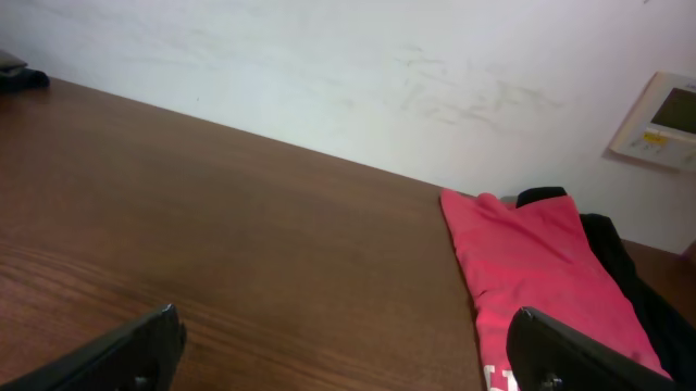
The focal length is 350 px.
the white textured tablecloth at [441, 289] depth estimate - no white textured tablecloth in view
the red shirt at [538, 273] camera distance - 42.7 cm
